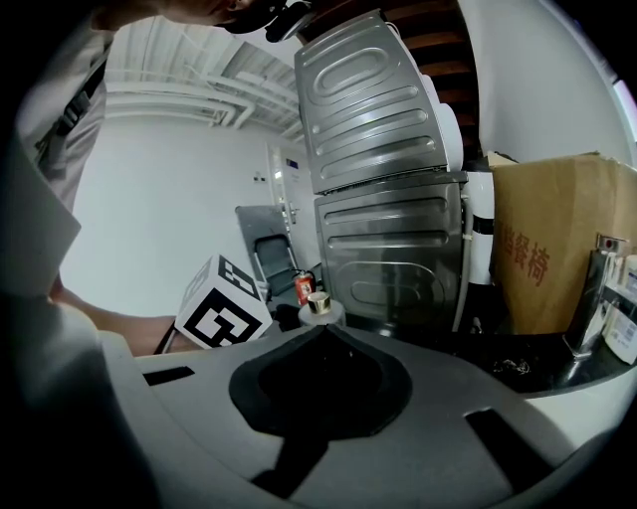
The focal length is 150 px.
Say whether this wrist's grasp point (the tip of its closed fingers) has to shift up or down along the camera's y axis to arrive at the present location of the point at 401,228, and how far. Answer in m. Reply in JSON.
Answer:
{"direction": "up", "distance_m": 0.127}

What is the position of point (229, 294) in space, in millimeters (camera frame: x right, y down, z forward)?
(-76, 34, 107)

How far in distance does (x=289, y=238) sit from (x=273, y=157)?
125.3 cm

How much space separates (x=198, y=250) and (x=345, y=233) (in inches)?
60.05

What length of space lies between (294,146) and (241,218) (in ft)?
5.46

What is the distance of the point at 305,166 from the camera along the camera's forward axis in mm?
2388

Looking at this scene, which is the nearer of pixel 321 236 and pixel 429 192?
pixel 429 192

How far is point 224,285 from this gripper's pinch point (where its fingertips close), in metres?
0.08

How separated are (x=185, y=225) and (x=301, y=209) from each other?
1575 mm

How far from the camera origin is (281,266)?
1.83m

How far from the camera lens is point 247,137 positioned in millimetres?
1619

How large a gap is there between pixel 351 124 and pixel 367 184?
21.6 cm

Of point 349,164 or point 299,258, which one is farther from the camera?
point 299,258

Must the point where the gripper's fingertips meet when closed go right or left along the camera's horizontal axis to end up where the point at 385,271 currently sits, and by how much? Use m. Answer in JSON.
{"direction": "right", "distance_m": 0.215}

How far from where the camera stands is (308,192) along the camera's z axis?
2435 mm

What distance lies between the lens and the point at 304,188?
2.37m

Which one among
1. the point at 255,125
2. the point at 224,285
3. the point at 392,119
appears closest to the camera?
the point at 224,285

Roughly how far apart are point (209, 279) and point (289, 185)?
7.572 feet

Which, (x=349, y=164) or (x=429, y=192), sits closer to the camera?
(x=429, y=192)

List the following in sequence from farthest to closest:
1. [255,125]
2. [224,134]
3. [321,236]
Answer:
[255,125] > [224,134] > [321,236]

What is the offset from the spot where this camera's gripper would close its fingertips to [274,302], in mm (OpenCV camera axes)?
(-69, 23, 109)

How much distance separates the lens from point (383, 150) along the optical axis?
38.4 cm

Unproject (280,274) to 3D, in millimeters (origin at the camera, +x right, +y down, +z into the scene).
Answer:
(-542, 274, 1801)

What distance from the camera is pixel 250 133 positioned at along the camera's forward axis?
1.65 meters

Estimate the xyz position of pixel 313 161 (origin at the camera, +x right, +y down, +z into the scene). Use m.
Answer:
(-0.043, -0.354, 0.529)

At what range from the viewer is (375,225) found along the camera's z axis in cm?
46.5

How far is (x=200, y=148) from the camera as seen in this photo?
1184mm
